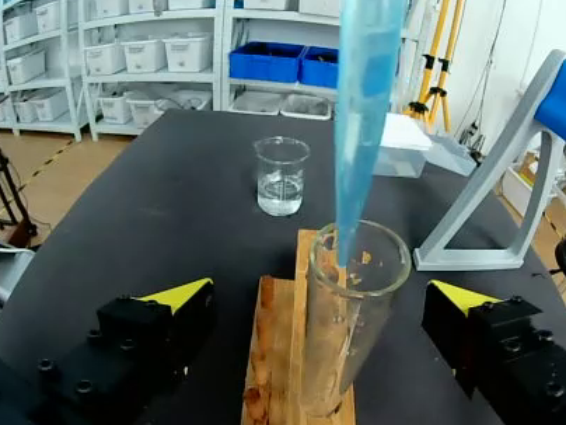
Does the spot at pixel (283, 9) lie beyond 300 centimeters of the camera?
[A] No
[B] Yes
A
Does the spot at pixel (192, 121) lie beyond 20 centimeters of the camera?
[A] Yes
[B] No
A
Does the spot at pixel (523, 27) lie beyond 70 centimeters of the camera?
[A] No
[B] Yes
B
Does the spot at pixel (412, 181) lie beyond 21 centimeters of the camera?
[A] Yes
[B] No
A
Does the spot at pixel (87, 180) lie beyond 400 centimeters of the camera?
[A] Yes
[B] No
B
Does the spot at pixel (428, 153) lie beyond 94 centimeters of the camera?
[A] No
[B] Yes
A
